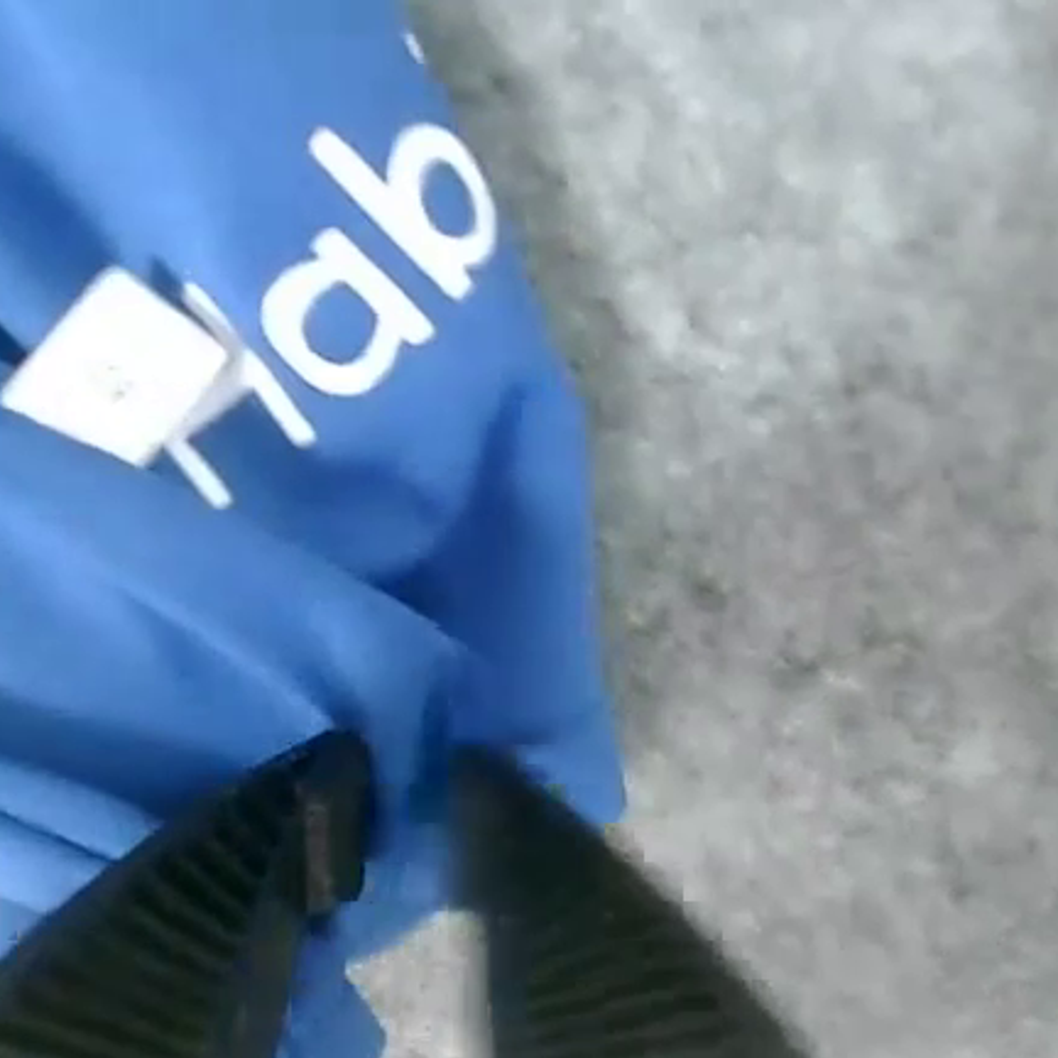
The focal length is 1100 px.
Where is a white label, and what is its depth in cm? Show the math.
Position in the image: (123, 373)
Opposite edges: (54, 328), (184, 428)
Apparent span = √((184 − 54)² + (428 − 328)²) = 164 px
Actual span ≈ 1.7 cm
Depth = focal length × actual span / apparent span = 1100 × 1.7 / 164 = 11.4 cm
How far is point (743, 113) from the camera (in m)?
0.116
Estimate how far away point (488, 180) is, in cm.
12.0
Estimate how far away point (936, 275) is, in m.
0.122
